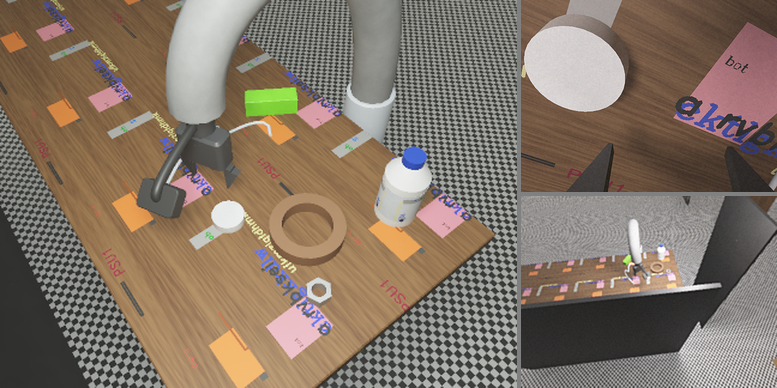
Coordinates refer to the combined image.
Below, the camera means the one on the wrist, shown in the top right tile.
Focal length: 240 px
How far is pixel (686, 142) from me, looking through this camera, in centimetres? About 17.0 centimetres from the camera.
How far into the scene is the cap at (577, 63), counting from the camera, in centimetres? The cap at (577, 63) sits about 11.7 centimetres away.
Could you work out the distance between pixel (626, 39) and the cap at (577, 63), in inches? Roughly 1.1 inches.
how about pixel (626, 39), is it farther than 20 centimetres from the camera Nope
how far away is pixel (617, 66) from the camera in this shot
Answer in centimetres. Close to 11.7 centimetres.
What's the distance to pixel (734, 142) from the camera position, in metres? Estimated at 0.167 metres.
